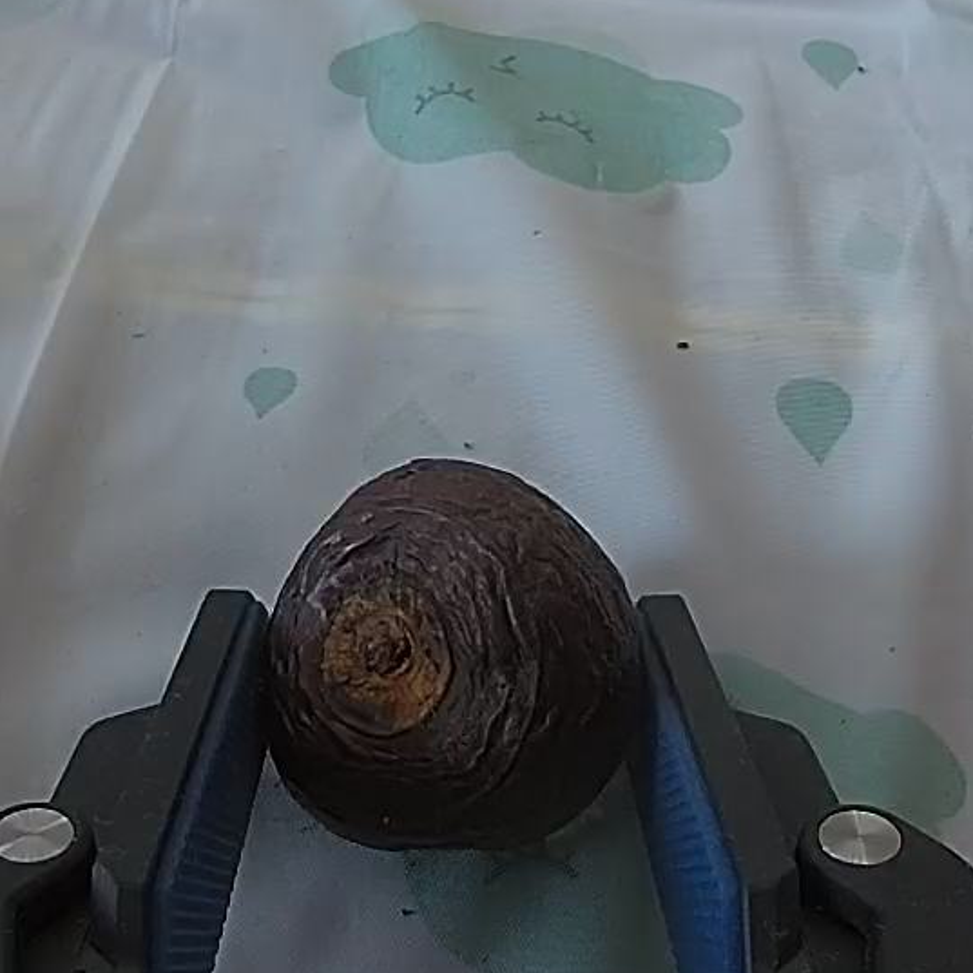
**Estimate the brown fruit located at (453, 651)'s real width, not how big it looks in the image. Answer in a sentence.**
The physical width of the brown fruit located at (453, 651) comes out to 0.037 m.

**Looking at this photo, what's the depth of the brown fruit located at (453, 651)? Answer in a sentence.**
In this image, the depth of the brown fruit located at (453, 651) is roughly 0.102 m.

